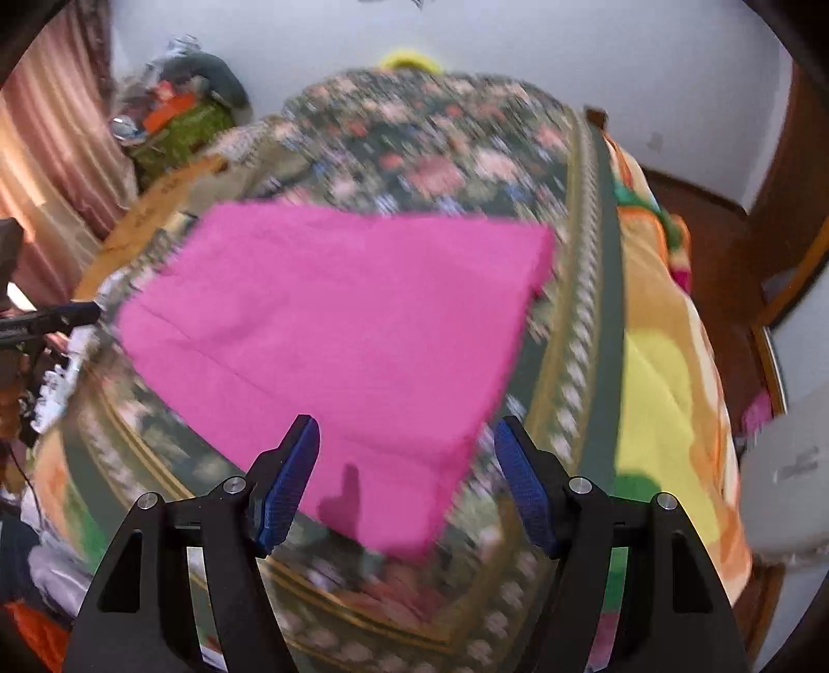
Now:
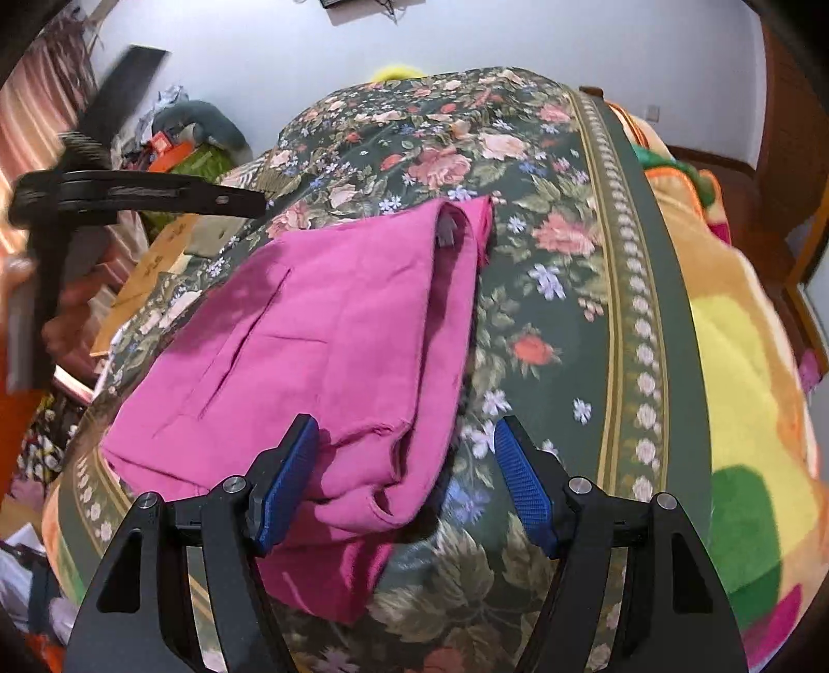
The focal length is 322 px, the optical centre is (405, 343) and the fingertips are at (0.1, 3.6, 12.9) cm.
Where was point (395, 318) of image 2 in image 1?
[383, 316]
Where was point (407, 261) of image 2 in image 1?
[396, 267]
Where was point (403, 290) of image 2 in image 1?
[392, 295]
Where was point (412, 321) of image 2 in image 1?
[396, 322]
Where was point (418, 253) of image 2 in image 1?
[407, 261]
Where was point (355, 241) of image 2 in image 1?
[351, 238]
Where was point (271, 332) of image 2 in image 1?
[269, 312]
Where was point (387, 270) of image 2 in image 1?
[378, 273]
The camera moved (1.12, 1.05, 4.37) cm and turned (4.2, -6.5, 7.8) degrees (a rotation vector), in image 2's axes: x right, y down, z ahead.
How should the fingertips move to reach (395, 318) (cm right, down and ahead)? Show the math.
Same point in image 1: (383, 316)
Lens distortion: small
Without the rotation = (383, 316) rotated by (-4.2, 6.5, -7.8) degrees = (418, 340)
Parallax in x = 418 - 395 = 23 px
Pixels from centre = 418 - 405 = 13 px
Depth = (focal length * move right - pixels from centre * move ahead) / parallax = (322 * 1.12 - 13 * 4.37) / 23 = (360.64 - 56.81) / 23 = 303.83 / 23 = 13.2 cm
Right of the camera = (x - centre x) * depth / focal length = (395 - 405) * 13.2 / 322 = -0.4 cm
Down from the camera = (y - centre y) * depth / focal length = (318 - 343) * 13.2 / 322 = -1.0 cm
From the fingertips = (right, down, depth) - fingertips = (-0.4, -1.0, 13.2) - (0.1, 3.6, 12.9) = (-0.5, -4.6, 0.3) cm
Would the fingertips close on that exact spot? no
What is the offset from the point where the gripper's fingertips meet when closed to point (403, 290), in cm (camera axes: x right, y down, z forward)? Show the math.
Same point in image 1: (392, 295)
Lens distortion: small
Without the rotation = (392, 295) rotated by (-4.2, 6.5, -7.8) degrees = (424, 319)
Parallax in y = 319 - 290 = 29 px
Pixels from centre = 319 - 343 = -24 px
Depth = (focal length * move down - pixels from centre * move ahead) / parallax = (322 * 1.05 - (-24) * 4.37) / 29 = (338.1 - (-104.88)) / 29 = 442.98 / 29 = 15.3 cm
Right of the camera = (x - centre x) * depth / focal length = (403 - 405) * 15.3 / 322 = -0.1 cm
Down from the camera = (y - centre y) * depth / focal length = (290 - 343) * 15.3 / 322 = -2.5 cm
From the fingertips = (right, down, depth) - fingertips = (-0.1, -2.5, 15.3) - (0.1, 3.6, 12.9) = (-0.2, -6.1, 2.4) cm
Would the fingertips close on that exact spot? no
